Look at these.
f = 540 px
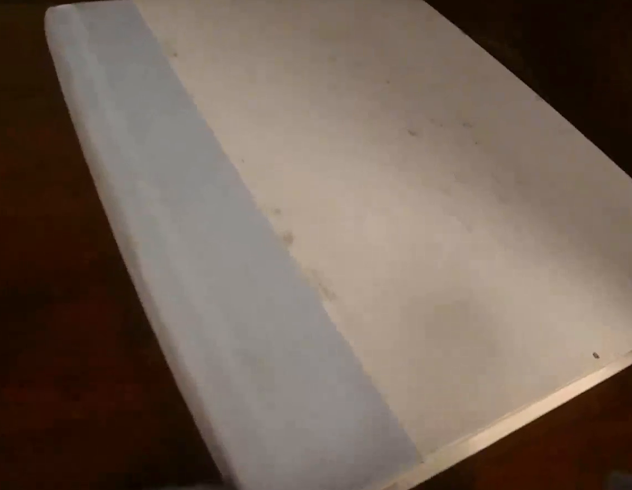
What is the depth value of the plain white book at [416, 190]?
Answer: 179 mm
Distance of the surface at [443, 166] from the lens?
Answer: 192 mm
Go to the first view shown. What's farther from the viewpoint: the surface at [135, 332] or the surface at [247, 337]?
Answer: the surface at [135, 332]
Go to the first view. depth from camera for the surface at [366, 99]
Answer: 217 mm
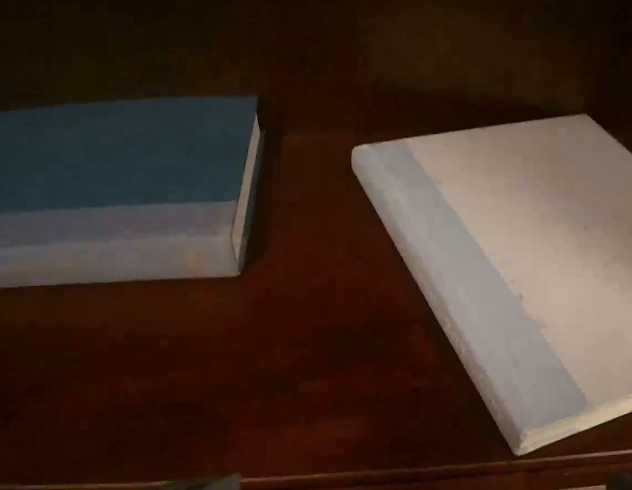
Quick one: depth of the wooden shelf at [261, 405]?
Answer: 256 mm
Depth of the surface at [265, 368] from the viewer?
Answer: 271 mm
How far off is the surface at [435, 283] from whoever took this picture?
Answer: 281 mm
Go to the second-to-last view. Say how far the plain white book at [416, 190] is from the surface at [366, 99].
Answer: 56 mm
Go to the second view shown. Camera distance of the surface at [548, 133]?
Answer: 388 mm
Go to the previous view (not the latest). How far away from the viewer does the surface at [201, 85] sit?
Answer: 206 mm
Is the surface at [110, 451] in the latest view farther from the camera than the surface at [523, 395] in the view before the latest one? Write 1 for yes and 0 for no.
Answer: 1
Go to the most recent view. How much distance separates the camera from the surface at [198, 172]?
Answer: 350 mm
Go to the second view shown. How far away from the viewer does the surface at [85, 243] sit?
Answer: 308 mm
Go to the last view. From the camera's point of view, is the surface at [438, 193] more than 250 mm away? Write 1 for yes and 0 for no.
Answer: 1
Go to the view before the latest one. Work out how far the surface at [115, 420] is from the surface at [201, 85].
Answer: 123 mm
